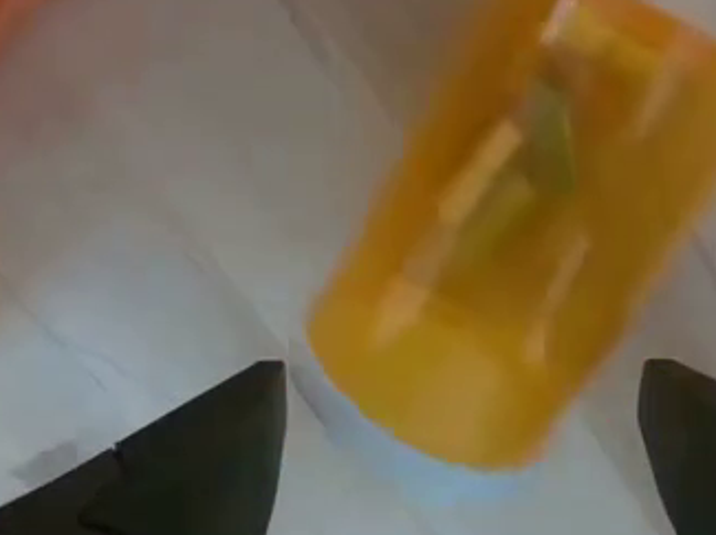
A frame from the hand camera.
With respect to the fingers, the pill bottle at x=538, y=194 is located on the right.
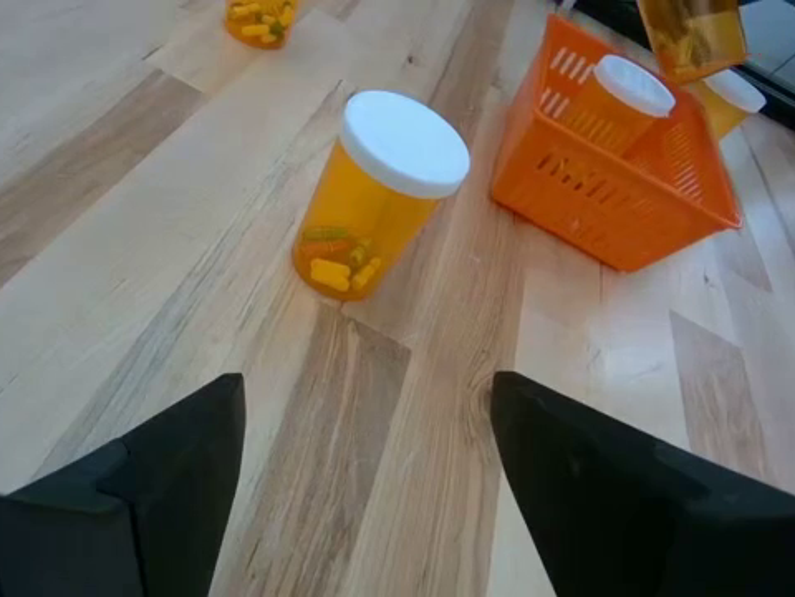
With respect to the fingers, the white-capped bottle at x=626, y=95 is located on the right.
